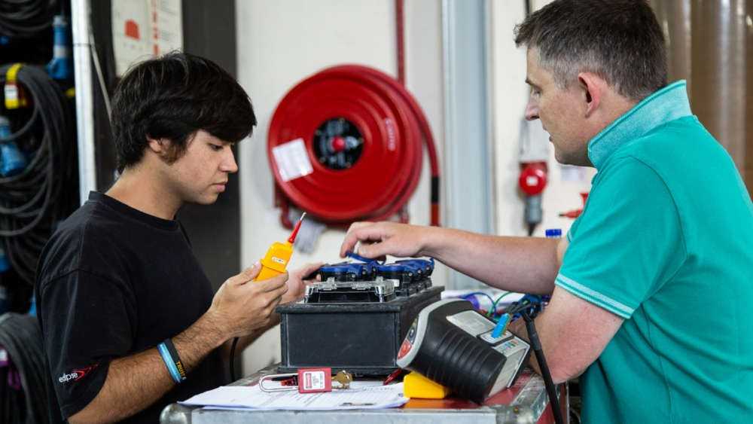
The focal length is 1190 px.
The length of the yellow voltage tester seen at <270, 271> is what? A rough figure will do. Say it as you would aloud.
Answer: one foot
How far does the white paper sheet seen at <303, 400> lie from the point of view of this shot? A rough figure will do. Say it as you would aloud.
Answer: five feet
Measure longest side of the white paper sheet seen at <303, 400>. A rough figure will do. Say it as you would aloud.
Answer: one foot
